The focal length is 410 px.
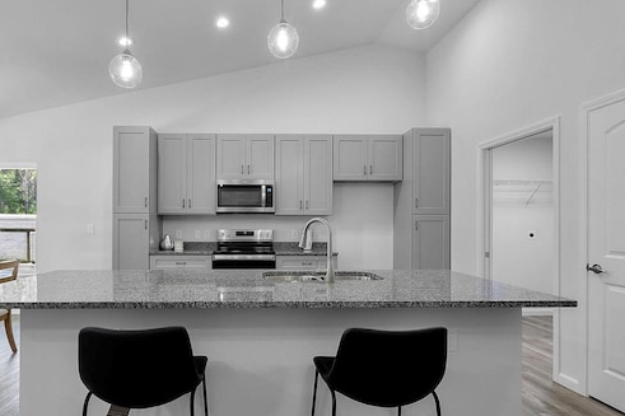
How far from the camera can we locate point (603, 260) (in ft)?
9.39

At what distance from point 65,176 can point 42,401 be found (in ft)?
12.1

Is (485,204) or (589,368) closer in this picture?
(589,368)

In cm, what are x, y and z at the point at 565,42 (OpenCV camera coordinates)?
(181, -118, 317)

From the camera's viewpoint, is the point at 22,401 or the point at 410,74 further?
the point at 410,74

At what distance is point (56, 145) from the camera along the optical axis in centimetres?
477

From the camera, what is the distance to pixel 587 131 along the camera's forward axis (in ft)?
9.81

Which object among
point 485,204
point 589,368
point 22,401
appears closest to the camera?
point 22,401

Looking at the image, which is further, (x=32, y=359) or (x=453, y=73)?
(x=453, y=73)

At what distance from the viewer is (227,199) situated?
4544 millimetres

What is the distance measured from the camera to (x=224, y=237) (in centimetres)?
481

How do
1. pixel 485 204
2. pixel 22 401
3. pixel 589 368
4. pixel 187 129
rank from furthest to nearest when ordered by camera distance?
pixel 187 129
pixel 485 204
pixel 589 368
pixel 22 401

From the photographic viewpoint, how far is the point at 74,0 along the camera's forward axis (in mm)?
2986

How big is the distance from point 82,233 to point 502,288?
4607 millimetres

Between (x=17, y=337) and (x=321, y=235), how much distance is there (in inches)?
138

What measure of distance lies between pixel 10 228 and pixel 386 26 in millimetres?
5163

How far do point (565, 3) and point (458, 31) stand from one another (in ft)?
4.80

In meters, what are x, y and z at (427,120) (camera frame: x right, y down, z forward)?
(1.39, -1.07, 5.22)

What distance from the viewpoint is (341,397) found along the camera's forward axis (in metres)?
1.96

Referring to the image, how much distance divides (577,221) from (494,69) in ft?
5.44

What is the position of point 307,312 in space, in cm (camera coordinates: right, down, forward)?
(-3, 50, 194)

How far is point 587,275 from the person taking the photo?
2976mm

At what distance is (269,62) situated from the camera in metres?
5.00
